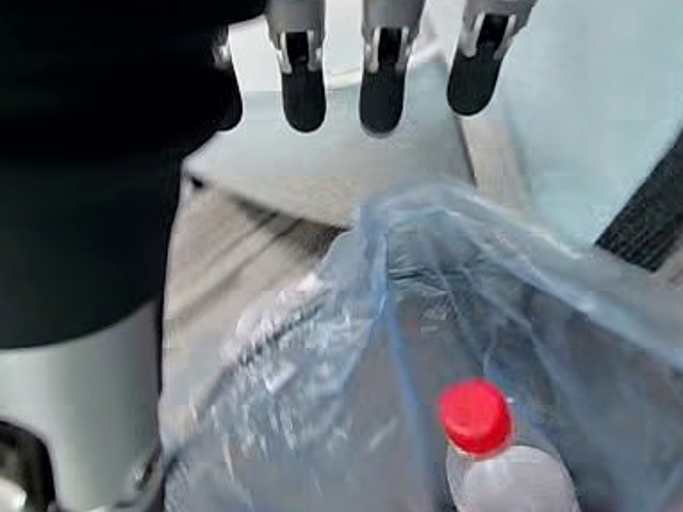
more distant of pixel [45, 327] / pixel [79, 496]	Pixel [79, 496]
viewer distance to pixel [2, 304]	8 cm
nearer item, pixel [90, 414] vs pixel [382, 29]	Pixel [90, 414]
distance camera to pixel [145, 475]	11 cm
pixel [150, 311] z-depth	9 cm
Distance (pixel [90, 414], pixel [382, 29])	13 cm
